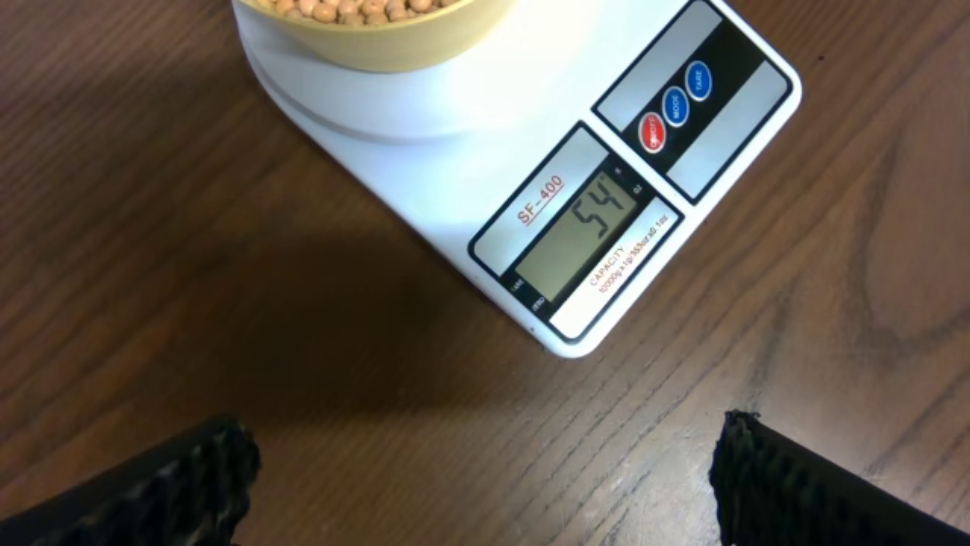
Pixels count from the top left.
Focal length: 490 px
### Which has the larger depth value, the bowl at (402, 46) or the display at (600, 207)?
That would be the display.

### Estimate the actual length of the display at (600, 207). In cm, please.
It's about 5.1 centimetres long.

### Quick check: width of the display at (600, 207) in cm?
Just about 1.9 centimetres.

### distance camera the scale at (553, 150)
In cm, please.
About 18.7 centimetres from the camera.

